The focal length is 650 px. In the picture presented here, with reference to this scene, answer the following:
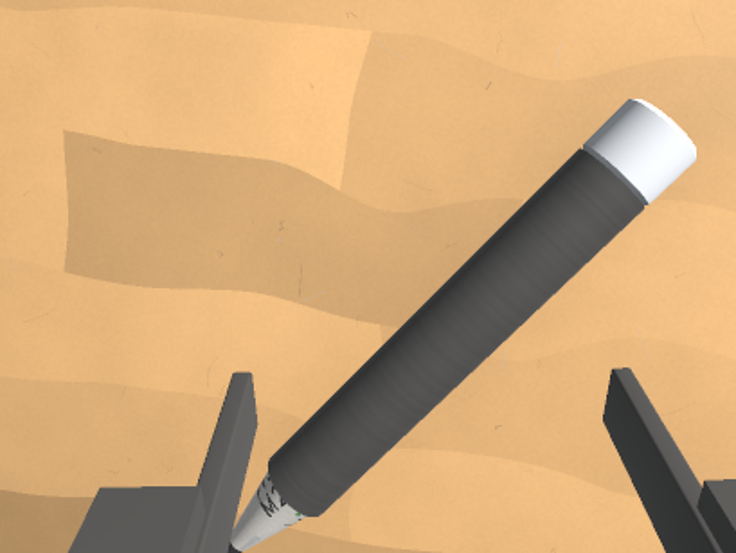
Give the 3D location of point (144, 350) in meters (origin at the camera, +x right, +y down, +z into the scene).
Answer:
(-0.055, 0.018, 0.163)

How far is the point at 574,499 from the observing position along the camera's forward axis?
153mm

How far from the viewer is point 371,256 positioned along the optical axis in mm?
149

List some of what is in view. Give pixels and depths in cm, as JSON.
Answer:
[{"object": "marker", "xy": [470, 316], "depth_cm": 13.1}]

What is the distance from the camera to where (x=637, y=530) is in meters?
0.152

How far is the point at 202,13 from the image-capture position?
0.477 ft

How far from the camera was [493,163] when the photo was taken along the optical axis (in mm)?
141

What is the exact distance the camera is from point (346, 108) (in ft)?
0.473

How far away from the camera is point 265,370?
6.25 inches

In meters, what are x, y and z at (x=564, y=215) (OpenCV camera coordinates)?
(0.038, -0.012, 0.124)

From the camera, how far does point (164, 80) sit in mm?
149
